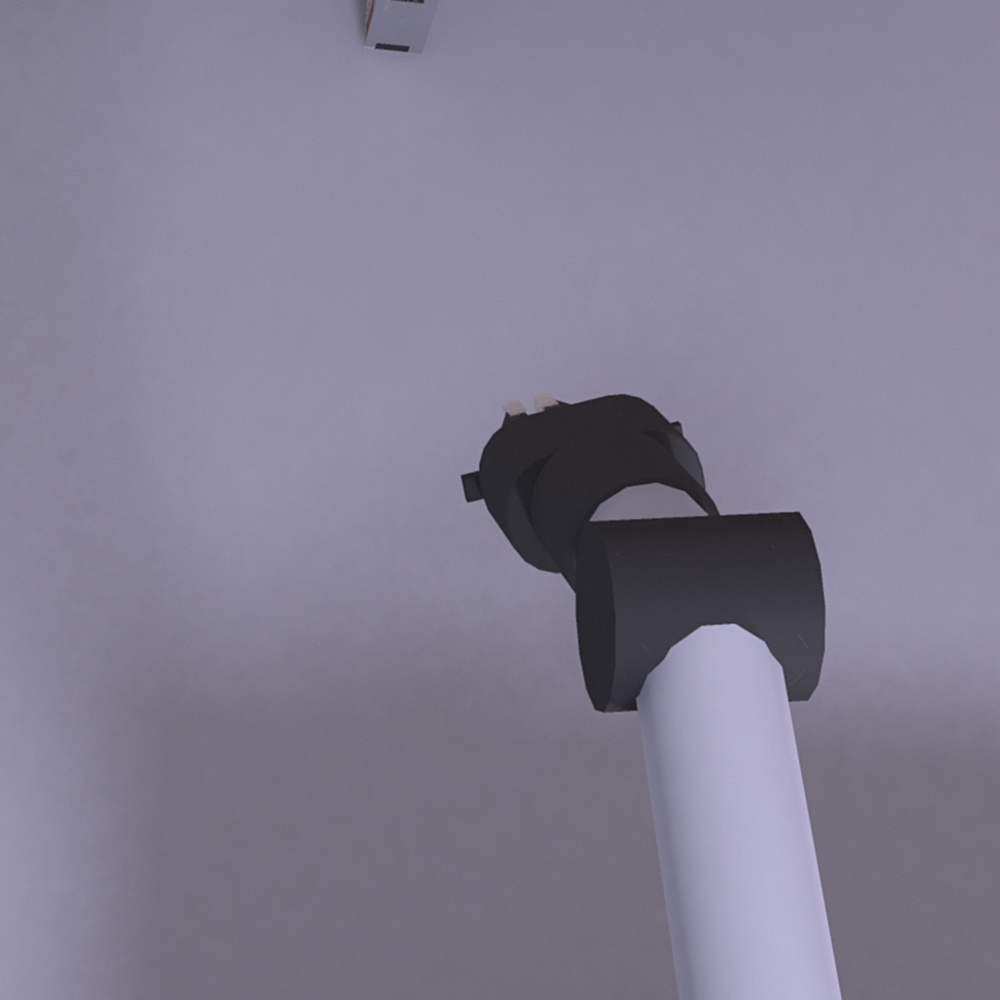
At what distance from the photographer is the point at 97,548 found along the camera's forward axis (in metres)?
2.346

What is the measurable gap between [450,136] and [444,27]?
0.345 ft

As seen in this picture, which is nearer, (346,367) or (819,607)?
(819,607)

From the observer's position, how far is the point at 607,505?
1.048 metres

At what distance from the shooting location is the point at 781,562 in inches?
38.26

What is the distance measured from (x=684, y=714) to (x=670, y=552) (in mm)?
59

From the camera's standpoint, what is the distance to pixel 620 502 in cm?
104.4

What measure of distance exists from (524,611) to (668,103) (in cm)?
49.7

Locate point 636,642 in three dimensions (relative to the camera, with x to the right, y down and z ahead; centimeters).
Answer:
(4.7, 4.9, 96.0)

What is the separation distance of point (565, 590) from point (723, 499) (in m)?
0.167

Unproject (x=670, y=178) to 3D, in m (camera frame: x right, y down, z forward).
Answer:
(0.155, -0.292, 2.512)

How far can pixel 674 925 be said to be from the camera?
0.921 m

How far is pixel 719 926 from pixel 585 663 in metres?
0.140

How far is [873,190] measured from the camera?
2.541 m

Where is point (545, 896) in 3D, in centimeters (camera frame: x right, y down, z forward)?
(3.8, 33.4, 233.5)

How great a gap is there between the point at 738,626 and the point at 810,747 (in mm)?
1460

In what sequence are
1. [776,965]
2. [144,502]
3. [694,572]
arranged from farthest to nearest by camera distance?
[144,502] → [694,572] → [776,965]

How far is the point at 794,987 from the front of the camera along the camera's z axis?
88.9cm

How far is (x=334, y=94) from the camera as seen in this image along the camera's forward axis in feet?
8.136

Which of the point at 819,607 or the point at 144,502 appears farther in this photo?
the point at 144,502

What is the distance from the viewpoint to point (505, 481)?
1116 mm

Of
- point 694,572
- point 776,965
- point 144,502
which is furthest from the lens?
point 144,502
